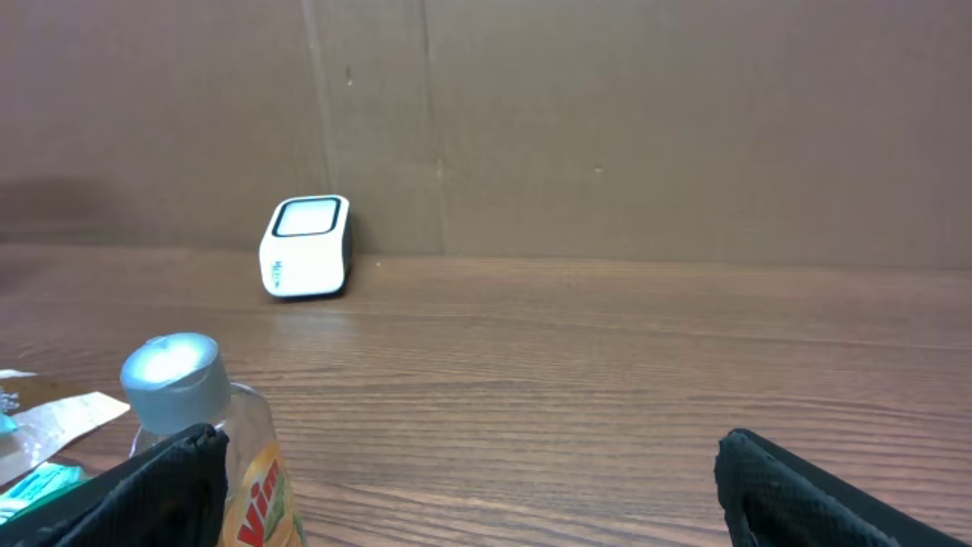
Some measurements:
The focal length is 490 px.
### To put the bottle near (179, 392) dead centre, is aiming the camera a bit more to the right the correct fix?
no

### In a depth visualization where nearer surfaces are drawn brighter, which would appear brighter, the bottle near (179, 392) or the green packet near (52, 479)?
the bottle

